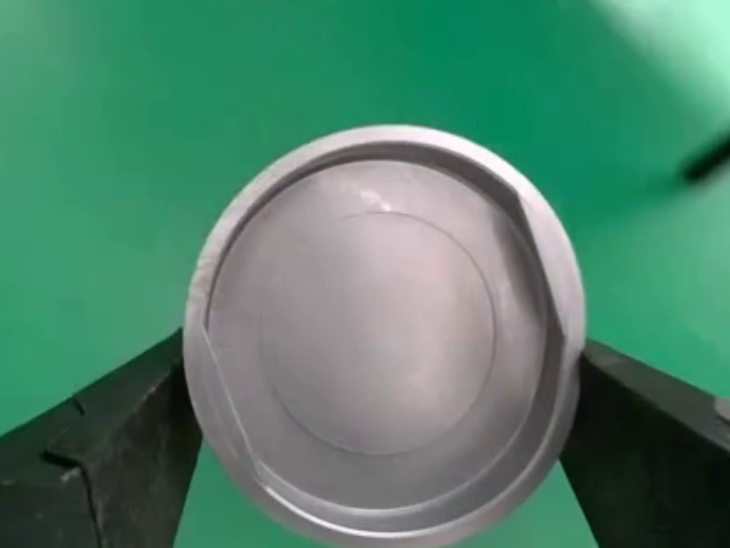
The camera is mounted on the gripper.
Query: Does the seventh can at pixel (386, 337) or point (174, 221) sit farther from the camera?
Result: point (174, 221)
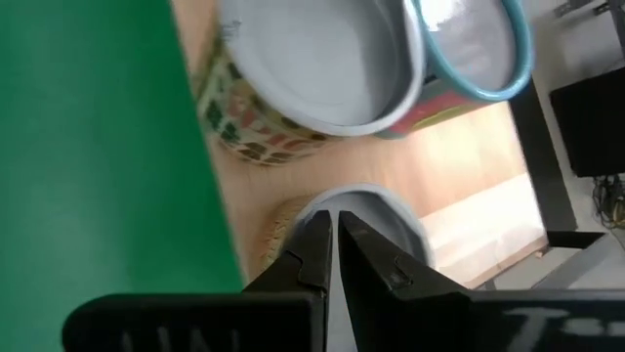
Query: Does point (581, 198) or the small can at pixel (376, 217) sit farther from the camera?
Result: point (581, 198)
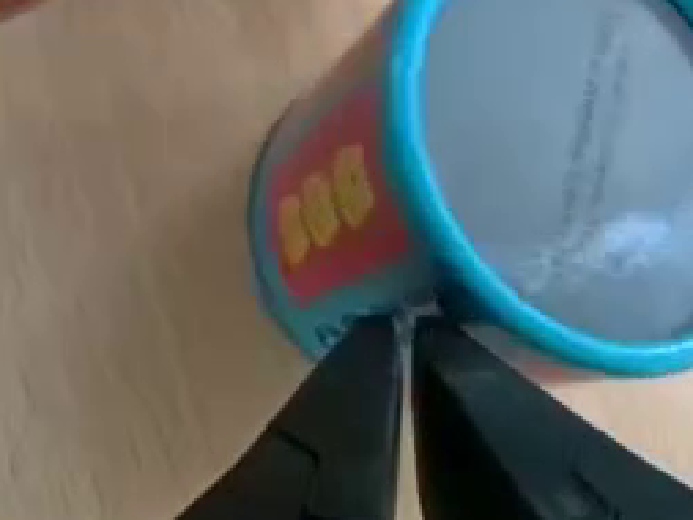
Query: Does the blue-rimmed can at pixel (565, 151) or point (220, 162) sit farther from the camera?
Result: point (220, 162)
